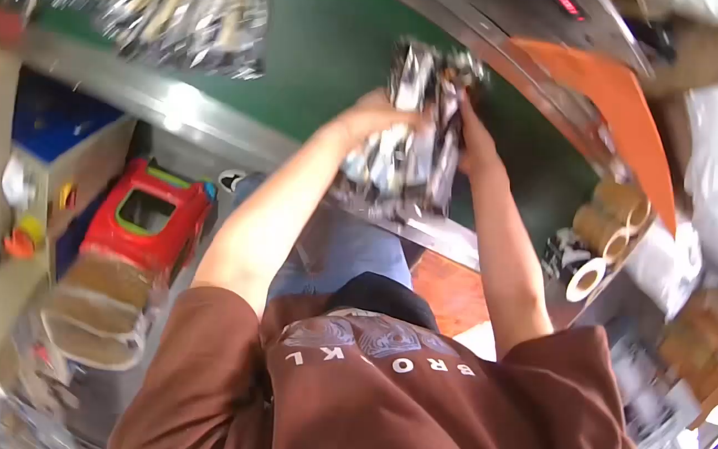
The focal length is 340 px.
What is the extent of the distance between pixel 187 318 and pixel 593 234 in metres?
0.837

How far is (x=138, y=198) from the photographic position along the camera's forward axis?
4.093 ft

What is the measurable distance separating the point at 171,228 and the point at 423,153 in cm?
88.7

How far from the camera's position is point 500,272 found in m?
0.407

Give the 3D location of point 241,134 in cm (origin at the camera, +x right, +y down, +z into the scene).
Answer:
(-20.9, -15.8, 56.6)

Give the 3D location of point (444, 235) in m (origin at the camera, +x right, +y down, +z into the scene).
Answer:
(0.185, 0.025, 0.721)

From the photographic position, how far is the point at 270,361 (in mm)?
236

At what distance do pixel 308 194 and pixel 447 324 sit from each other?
66.6 centimetres

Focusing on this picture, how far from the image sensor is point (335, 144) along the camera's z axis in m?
0.387

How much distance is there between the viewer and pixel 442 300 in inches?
32.16

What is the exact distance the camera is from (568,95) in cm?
56.9

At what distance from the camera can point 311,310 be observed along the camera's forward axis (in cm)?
48.6

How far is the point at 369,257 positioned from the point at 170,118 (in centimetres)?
44.9

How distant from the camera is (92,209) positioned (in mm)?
827

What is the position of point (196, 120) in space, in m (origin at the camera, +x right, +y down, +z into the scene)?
(-0.283, -0.177, 0.523)

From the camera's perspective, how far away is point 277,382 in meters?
0.209
